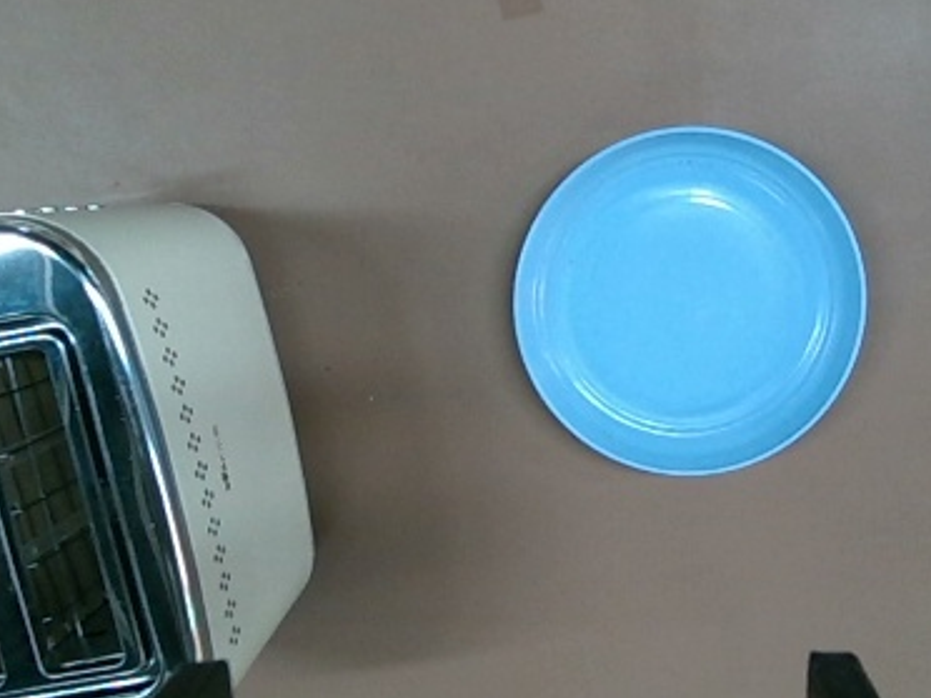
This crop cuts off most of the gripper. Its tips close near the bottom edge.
Measure the gap from the fingertips to the blue plate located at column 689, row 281. (in cm)
Answer:
Around 40.9 cm
To get the tool pointing straight at the toaster, which way do I go and by how much? (in cm)
Answer:
Left 19.1 cm, then up 2.7 cm
From where this photo was taken, how far away is the toaster? (in cm)
Answer:
Around 38.8 cm
